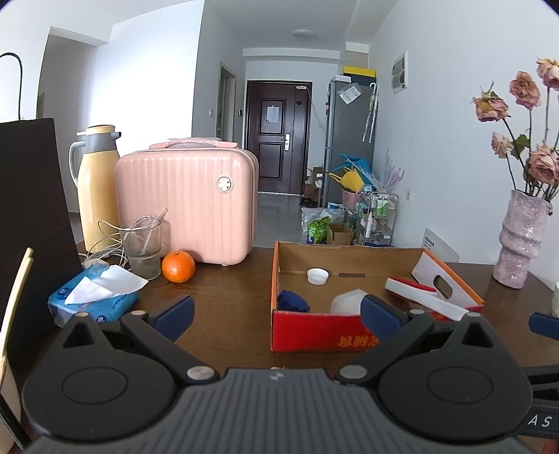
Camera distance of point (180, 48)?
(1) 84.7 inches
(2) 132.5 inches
1
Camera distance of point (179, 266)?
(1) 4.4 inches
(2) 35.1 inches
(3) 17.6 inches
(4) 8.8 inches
3
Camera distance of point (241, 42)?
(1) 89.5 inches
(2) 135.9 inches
2
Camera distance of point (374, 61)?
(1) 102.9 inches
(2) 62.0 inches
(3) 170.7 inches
1
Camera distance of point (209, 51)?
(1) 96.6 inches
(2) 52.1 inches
1
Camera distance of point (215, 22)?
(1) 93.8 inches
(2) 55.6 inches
1
